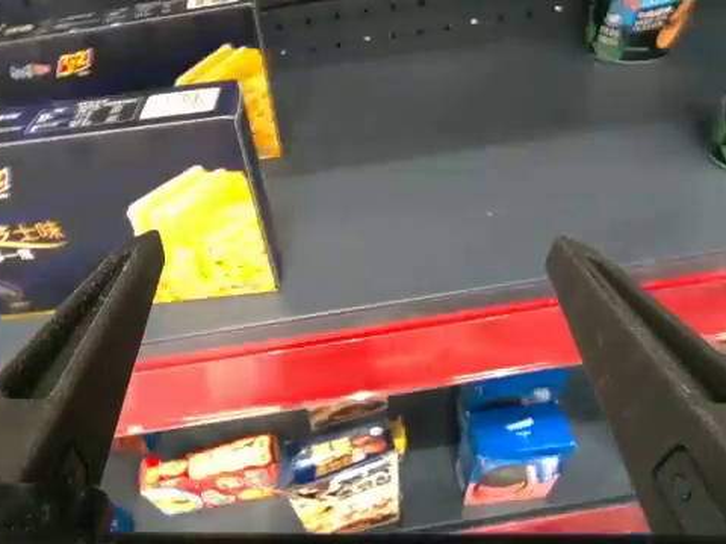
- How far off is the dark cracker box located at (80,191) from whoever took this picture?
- Roughly 20.4cm.
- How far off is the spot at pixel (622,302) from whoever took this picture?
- Roughly 10.6cm.
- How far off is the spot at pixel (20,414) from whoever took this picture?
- Roughly 6.9cm.
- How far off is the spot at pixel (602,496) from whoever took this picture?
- Roughly 58.4cm.
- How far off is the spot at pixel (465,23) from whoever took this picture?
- Roughly 43.7cm.
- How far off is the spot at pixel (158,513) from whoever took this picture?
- Roughly 57.1cm.
